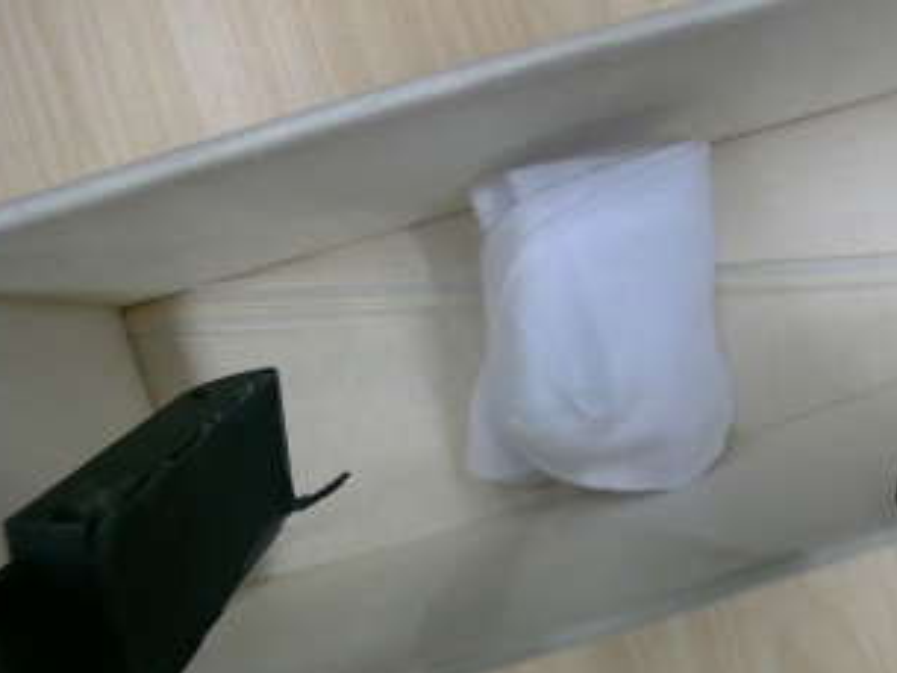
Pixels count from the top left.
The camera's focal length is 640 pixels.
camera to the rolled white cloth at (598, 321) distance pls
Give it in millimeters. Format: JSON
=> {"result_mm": 162}
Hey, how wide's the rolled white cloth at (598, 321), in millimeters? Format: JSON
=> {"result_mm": 63}
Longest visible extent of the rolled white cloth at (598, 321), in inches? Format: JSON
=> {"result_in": 3.5}
